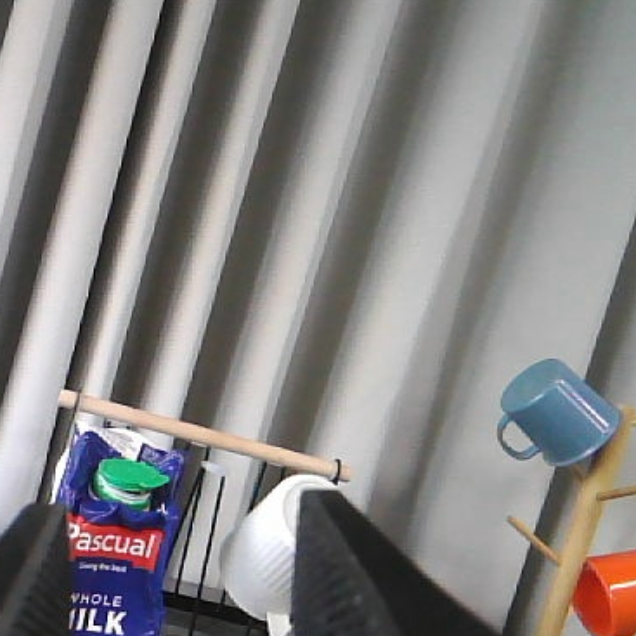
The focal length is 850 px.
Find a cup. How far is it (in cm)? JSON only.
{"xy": [569, 421], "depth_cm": 74.4}
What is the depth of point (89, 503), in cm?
39.4
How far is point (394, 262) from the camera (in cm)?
83.7
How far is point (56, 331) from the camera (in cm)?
80.6
